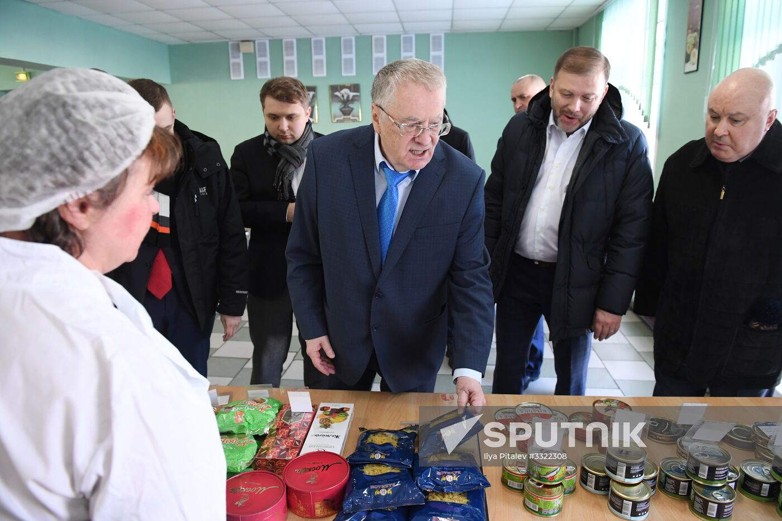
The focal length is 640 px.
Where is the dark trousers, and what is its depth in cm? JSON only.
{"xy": [523, 327], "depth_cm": 241.0}
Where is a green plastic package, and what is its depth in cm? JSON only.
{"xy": [248, 416], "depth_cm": 150.8}
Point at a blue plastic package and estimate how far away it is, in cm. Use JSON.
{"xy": [380, 488], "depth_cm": 128.8}
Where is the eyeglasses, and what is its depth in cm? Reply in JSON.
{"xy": [419, 128], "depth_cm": 159.9}
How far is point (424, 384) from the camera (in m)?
1.865
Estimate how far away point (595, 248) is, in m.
2.189
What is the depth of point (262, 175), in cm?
247.2
